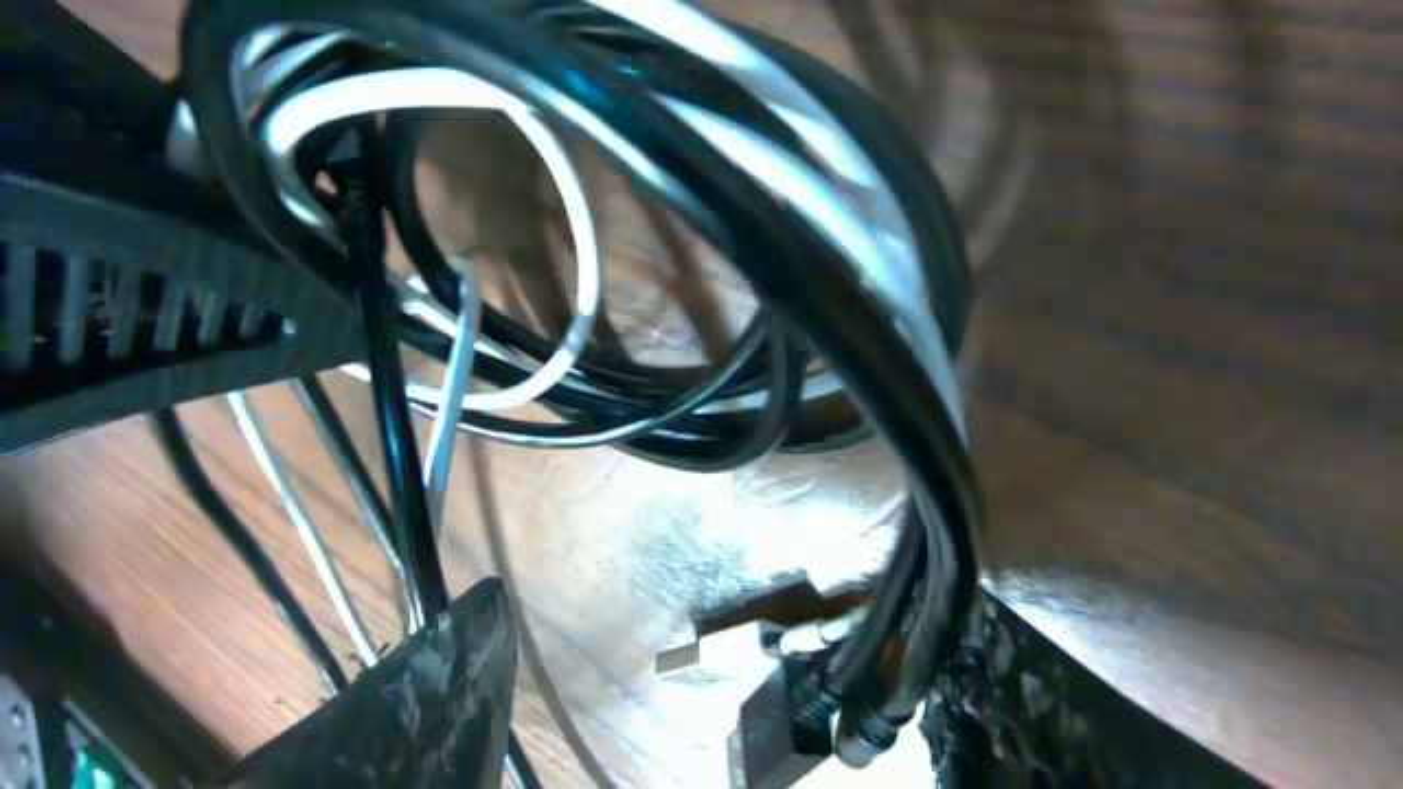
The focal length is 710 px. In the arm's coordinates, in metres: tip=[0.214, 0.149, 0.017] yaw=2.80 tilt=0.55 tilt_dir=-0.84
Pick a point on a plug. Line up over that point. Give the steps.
Plug: at (735, 643)
Spot straight below the gripper: (780, 569)
Gap right in the image ≈ -0.008 m
Gap up in the image ≈ -0.016 m
Image right, in the arm's axes = (cos(yaw), sin(yaw)) = (cos(2.80), sin(2.80)) = (-0.942, 0.335)
Image up, in the arm's axes = (-sin(yaw), cos(yaw)) = (-0.335, -0.942)
Move = gap right × image right + gap up × image up = -0.008 × (-0.942, 0.335) + (-0.016) × (-0.335, -0.942) = (0.013, 0.012) m
New position = tip + move = (0.214, 0.149) + (0.013, 0.012) = (0.227, 0.161) m
Distance to move = √(0.013² + 0.012²) = 0.018 m
Lined up before moving (within 0.02 m)? 0.018 < 0.02, so yes
